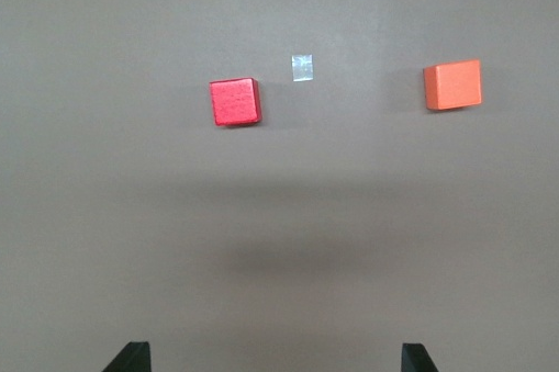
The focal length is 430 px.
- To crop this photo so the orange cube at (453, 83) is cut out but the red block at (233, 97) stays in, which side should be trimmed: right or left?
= right
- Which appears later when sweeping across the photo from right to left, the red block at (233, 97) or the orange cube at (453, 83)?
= the red block
